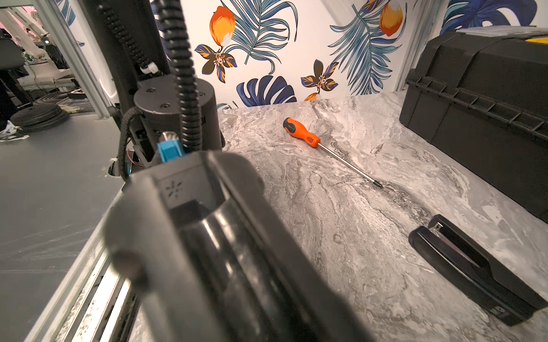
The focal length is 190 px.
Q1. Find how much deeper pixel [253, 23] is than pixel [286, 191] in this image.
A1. 22.3 cm

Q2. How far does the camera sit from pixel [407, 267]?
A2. 23.4 cm

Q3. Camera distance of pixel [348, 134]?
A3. 47.1 cm

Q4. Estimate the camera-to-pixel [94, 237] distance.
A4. 28.5 cm

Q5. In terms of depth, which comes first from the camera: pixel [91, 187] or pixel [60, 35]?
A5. Pixel [91, 187]

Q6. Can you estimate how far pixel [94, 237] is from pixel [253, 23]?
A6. 60.7 cm

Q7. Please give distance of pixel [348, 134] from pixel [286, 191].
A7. 24.0 cm

